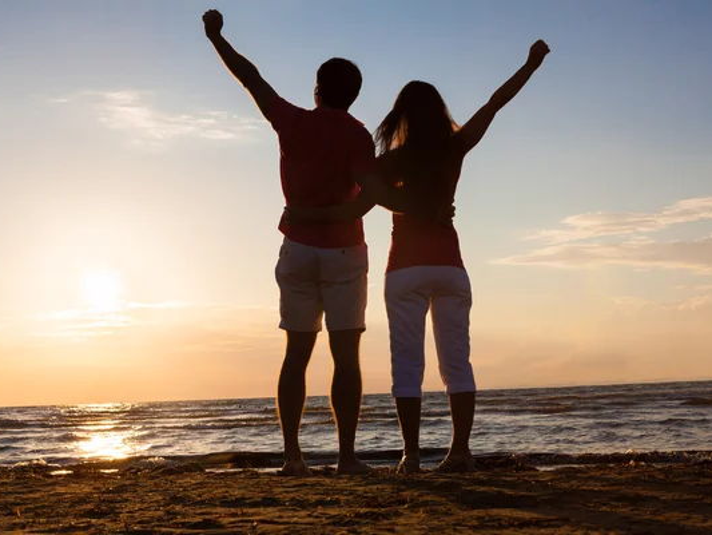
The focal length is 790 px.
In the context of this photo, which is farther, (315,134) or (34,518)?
(315,134)

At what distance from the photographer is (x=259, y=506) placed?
331 cm

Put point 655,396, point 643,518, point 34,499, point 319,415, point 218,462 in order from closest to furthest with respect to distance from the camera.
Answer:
point 643,518 < point 34,499 < point 218,462 < point 319,415 < point 655,396

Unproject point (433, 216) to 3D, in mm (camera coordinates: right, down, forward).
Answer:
(447, -297, 4554)

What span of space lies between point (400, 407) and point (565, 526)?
1903mm

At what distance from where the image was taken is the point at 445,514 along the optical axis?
2.93m

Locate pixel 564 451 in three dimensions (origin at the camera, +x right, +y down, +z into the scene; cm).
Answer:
(277, 244, 1052)

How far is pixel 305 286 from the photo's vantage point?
4.57m

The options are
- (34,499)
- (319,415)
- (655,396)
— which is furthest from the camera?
(655,396)

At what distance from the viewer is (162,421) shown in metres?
30.0

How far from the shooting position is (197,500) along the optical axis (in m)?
3.53

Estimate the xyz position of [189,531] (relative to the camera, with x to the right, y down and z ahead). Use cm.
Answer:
(-59, 93, 276)

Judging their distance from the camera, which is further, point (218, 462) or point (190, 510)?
point (218, 462)

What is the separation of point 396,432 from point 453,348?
10.5 metres

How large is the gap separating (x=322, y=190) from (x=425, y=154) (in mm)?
643

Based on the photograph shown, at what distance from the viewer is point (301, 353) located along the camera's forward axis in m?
4.60

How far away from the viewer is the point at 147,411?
52.2 metres

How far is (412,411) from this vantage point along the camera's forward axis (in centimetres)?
447

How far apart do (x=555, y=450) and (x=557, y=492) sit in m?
7.83

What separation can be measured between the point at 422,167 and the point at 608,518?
2.36m

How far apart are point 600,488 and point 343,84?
2.61 metres

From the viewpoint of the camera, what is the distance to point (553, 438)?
12939 mm
